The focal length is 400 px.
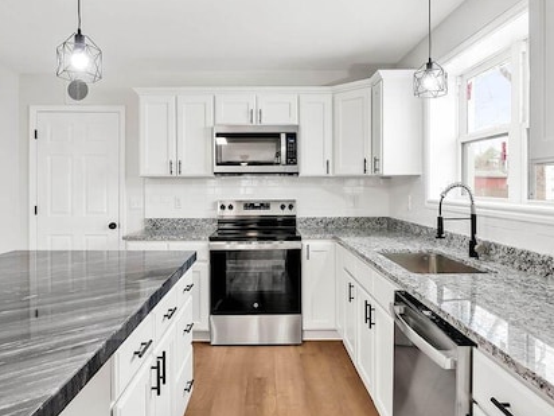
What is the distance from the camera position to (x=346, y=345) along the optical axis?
3.03 m

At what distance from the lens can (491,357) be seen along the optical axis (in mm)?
1077

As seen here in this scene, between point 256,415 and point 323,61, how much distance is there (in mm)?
2864

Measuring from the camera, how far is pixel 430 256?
7.98ft

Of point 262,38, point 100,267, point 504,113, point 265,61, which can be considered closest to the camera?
point 100,267

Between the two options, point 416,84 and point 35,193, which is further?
point 35,193

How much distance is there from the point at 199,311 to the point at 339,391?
4.29ft

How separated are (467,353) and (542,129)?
72 centimetres

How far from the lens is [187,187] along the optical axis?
3861 millimetres

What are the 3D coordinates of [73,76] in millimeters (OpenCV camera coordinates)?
(-1044, -678, 2008)

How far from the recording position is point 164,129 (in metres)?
3.53

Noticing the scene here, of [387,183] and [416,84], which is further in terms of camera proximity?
[387,183]

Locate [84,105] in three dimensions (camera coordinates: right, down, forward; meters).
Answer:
(-1.91, -1.02, 3.89)

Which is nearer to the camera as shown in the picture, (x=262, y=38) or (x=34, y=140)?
(x=262, y=38)

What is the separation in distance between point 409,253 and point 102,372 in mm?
1919

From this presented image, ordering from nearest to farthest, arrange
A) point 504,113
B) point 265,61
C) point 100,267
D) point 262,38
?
point 100,267 < point 504,113 < point 262,38 < point 265,61

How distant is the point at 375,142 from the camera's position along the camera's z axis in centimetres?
327

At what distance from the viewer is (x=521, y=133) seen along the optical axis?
2179 mm

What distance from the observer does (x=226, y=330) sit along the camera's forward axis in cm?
327

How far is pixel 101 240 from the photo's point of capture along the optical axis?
3.92 m

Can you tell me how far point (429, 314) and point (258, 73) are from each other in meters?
3.02

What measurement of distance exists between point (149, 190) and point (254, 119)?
127 centimetres

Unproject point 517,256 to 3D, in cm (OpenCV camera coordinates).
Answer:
(117, 23, 194)
